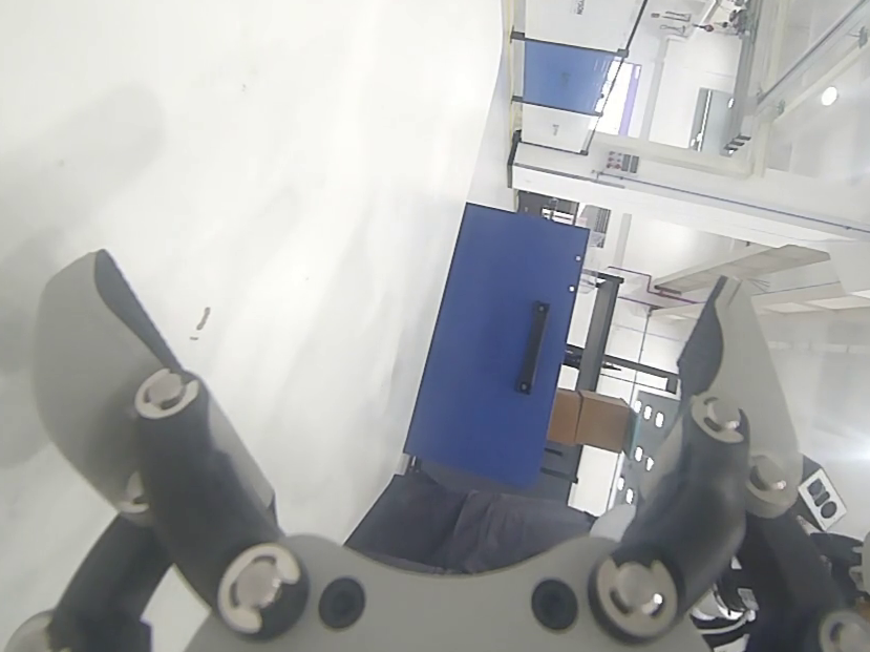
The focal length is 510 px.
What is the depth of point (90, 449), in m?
0.076
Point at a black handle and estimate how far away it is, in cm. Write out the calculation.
Location: (542, 308)
Edge pixels: (522, 393), (542, 302)
Span in the image = sqrt((542 - 522)**2 + (393 - 302)**2) = 93 px
True span ~ 14.0 cm
Depth = focal length * true span / span in the image = 510 * 14.0 / 93 = 76.8 cm
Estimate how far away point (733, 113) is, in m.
6.272
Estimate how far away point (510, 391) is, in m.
0.760
